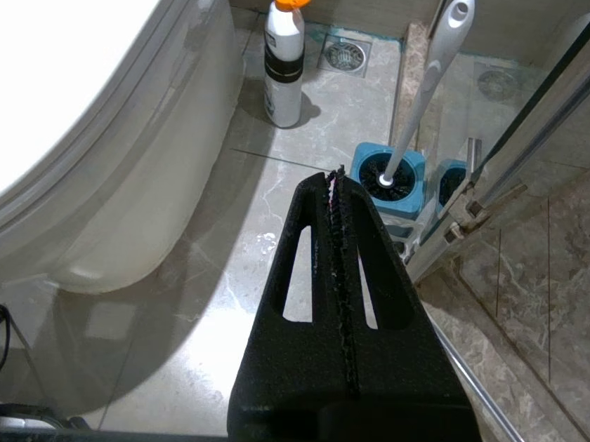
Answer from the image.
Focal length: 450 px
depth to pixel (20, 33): 34.0 cm
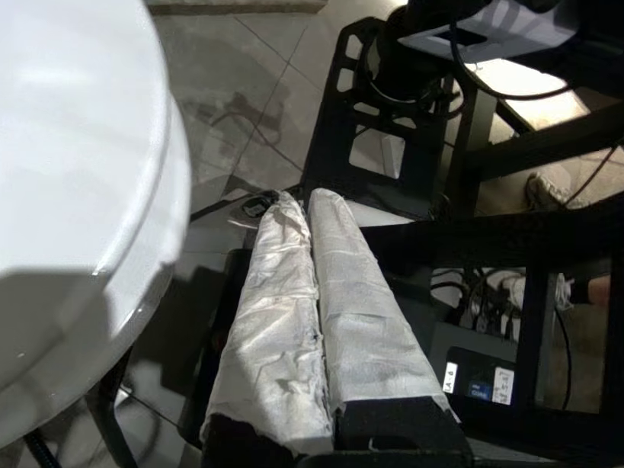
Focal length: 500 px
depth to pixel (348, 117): 55.2 cm
